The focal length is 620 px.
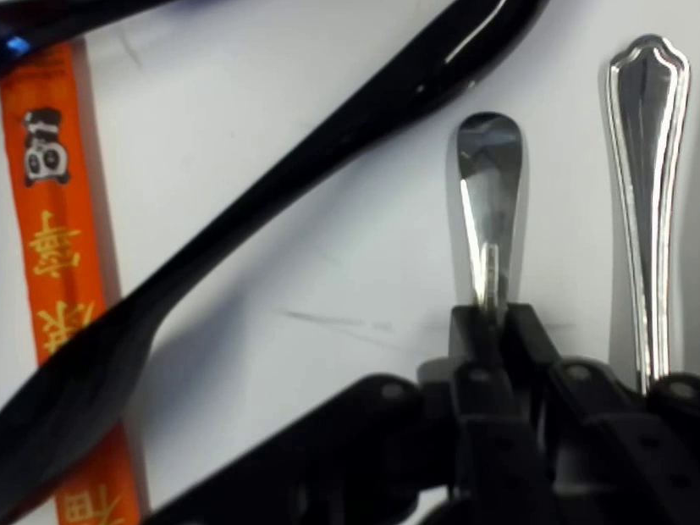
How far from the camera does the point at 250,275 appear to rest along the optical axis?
0.188 m

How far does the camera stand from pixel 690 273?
0.171m

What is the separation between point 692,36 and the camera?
176mm

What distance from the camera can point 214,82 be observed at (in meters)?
0.193

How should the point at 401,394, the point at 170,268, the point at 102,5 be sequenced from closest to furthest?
the point at 401,394 → the point at 170,268 → the point at 102,5

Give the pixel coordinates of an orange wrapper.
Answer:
(52, 226)

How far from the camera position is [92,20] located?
0.185 meters

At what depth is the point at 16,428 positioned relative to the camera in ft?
0.481

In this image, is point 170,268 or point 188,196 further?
point 188,196

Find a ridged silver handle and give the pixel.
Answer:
[648, 140]

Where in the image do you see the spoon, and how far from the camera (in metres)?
(491, 171), 0.178 metres

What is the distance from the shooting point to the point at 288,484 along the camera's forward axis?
0.094 m

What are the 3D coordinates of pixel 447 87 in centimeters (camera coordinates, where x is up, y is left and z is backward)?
(4.7, -2.6, -16.6)

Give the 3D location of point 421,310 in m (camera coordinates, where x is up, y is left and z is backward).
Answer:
(-0.014, -0.021, -0.180)

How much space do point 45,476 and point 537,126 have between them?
0.521ft

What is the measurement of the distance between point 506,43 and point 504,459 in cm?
11.8

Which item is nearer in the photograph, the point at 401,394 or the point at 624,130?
the point at 401,394

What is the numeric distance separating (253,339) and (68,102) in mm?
92

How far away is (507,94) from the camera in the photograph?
18.1 centimetres

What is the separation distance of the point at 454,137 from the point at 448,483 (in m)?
0.101
